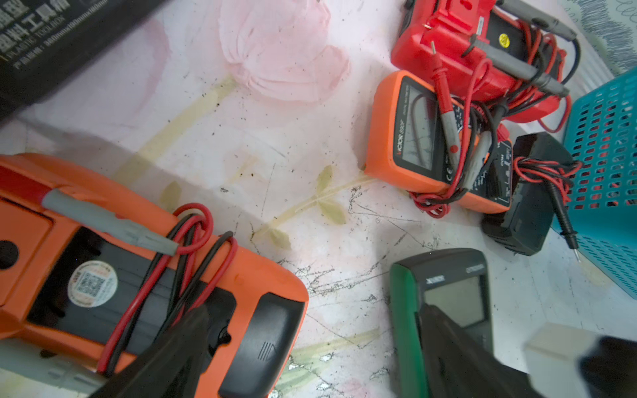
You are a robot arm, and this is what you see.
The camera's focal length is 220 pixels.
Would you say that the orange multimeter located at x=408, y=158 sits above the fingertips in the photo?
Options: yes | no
yes
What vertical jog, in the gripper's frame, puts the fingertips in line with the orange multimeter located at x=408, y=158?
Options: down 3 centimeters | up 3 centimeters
up 3 centimeters
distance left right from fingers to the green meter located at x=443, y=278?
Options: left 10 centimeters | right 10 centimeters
right 10 centimeters
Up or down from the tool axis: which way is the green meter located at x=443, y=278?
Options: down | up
down
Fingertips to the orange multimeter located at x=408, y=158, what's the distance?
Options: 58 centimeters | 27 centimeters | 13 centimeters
13 centimeters
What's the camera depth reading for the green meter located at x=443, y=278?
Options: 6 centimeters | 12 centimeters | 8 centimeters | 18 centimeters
18 centimeters
